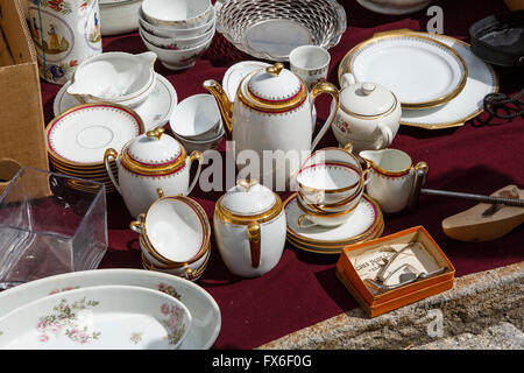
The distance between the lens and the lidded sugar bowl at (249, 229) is 1.58 m.
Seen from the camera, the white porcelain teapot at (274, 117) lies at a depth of 1.67 m.
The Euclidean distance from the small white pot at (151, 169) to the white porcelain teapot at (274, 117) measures 0.21 m.
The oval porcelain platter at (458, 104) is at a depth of 2.00 m.
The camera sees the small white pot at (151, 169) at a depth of 1.66 m.
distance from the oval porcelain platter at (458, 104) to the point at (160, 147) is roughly 0.64 m
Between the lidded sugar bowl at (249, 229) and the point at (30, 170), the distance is 0.39 m.
